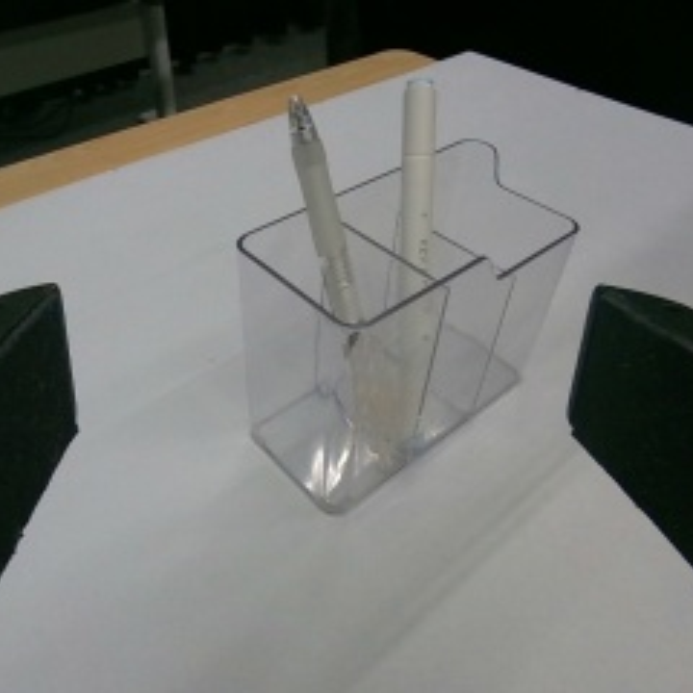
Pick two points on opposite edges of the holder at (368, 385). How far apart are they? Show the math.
Real size: about 14.7 cm
Opposite edges: (249, 409), (527, 197)
Apparent size = sqrt((527 - 249)^2 + (409 - 197)^2) = 350 px
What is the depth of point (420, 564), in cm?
23.8
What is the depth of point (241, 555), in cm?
24.2
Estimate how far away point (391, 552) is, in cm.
24.2
